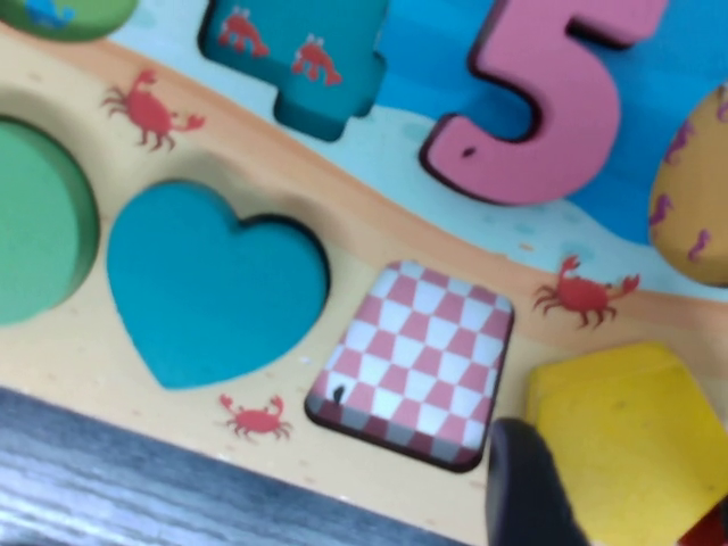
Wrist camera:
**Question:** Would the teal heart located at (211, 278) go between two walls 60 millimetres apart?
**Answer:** yes

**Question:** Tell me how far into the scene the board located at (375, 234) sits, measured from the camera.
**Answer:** around 94 millimetres

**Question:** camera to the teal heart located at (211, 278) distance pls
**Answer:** around 90 millimetres

